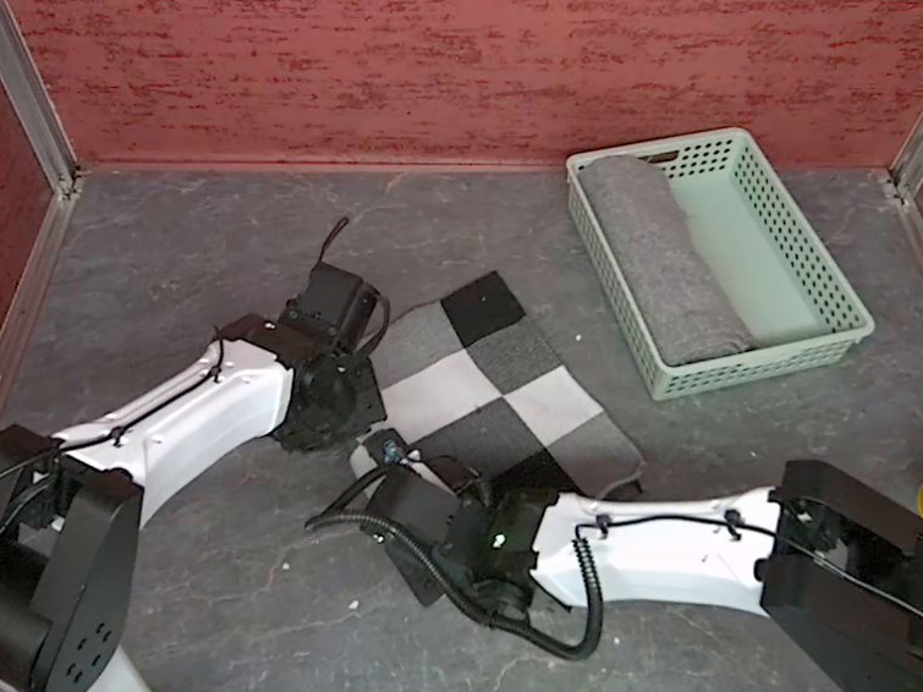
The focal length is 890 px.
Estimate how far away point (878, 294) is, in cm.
111.0
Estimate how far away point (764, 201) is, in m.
1.14
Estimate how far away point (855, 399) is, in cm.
101.4
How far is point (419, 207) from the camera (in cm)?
120.0
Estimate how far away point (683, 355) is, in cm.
95.3
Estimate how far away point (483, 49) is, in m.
1.10
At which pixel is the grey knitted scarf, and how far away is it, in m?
(638, 203), 1.088 m
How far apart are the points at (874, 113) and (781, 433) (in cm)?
48.9
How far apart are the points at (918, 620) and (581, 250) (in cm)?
70.2
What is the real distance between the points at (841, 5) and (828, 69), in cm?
9.5
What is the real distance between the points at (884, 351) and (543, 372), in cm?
41.1
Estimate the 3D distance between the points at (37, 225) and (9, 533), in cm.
81.5
